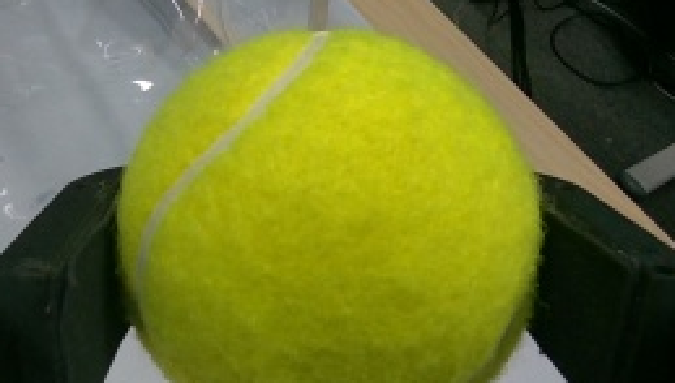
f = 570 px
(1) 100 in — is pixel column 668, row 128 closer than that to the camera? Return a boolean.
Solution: true
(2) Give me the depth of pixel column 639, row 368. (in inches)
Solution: 3.0
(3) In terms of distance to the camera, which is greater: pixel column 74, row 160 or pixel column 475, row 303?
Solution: pixel column 74, row 160
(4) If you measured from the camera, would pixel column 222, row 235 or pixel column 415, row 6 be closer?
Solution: pixel column 222, row 235
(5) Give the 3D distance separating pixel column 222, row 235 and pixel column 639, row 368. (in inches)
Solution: 2.1
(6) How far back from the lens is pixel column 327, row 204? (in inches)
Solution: 2.7
